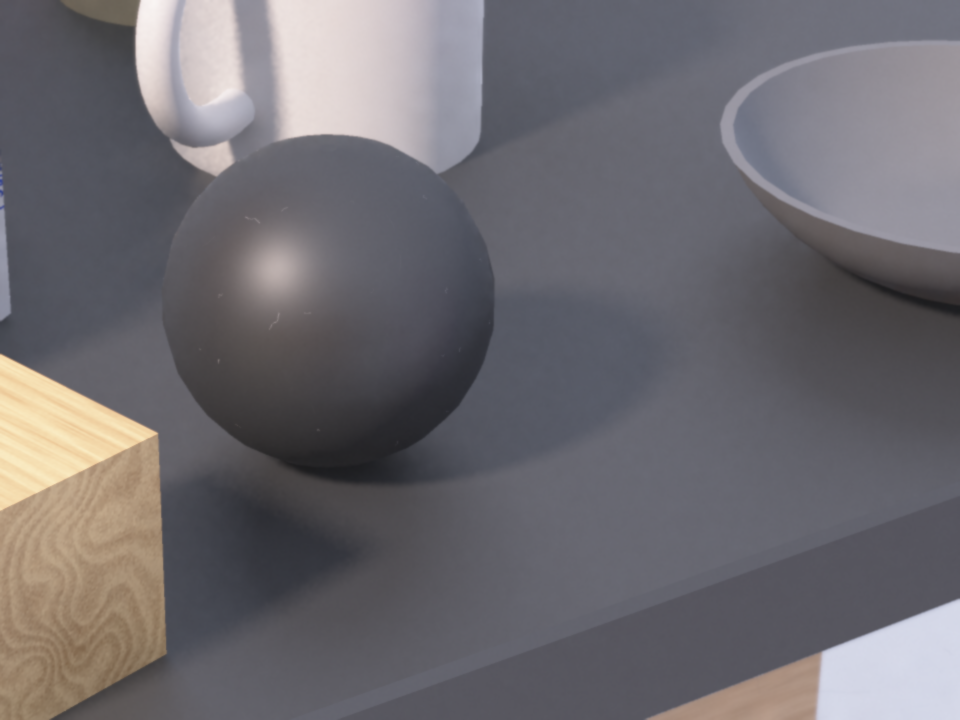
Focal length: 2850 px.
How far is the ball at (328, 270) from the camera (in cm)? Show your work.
Actual size ≈ 6.6 cm
Opposite edges: (328, 134), (328, 467)
Apparent size = 467 − 134 = 333 px
Depth = focal length × actual size / apparent size = 2850 × 6.6 / 333 = 56.5 cm
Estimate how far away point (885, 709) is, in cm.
204.7
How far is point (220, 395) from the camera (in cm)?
55.3
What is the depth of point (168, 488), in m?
0.571
